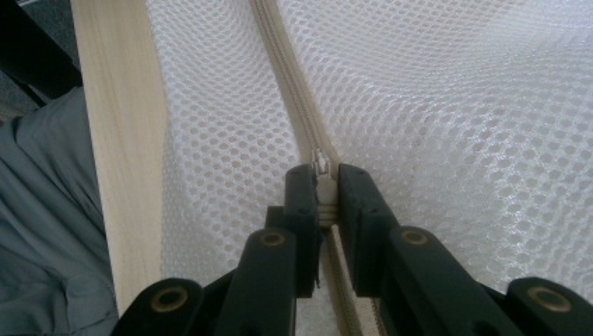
The depth of the point at 87,73 exceeds that of the point at 154,237 by 1.0 inches.
The point at 178,100 appears at a camera distance of 5.8 inches.
From the camera's viewpoint, the closer of the point at 42,84 and the point at 402,298 is the point at 402,298.
In this image, the depth of the point at 470,25 is roughly 5.9 inches.
The point at 357,128 is at a depth of 5.1 inches.
